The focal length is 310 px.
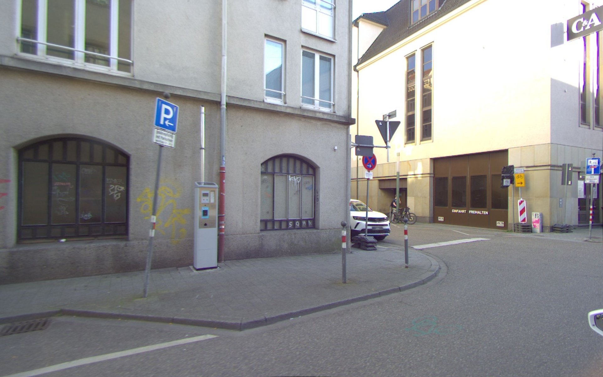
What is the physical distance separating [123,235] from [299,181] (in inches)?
164

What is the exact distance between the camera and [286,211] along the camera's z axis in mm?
7973

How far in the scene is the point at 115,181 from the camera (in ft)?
20.4

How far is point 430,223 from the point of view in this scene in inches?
690

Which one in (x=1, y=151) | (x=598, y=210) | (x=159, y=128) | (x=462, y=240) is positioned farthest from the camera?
(x=598, y=210)

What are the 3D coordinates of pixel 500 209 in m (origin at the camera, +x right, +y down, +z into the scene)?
(10.09, 0.90, 15.83)

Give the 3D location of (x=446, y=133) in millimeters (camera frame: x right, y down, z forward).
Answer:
(8785, -3392, 19087)

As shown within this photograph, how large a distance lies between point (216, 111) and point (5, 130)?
3527 mm

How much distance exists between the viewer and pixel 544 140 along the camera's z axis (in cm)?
1442

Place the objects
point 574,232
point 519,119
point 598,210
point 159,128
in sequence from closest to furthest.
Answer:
point 159,128, point 574,232, point 519,119, point 598,210

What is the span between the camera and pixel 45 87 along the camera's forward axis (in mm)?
5385

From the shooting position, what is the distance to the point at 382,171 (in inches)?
944

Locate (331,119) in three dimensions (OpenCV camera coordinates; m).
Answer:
(0.76, -1.89, 8.55)

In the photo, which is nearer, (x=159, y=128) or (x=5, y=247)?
(x=159, y=128)

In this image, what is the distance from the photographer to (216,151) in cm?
689

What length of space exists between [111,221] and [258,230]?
306 centimetres

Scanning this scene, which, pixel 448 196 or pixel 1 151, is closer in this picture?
pixel 1 151

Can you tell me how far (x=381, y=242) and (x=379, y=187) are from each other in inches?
581

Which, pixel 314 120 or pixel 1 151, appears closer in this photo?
pixel 1 151

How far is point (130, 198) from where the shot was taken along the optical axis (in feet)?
19.7

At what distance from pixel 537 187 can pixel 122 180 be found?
55.5ft

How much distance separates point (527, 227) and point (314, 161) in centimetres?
1248

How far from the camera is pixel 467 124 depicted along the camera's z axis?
17832mm
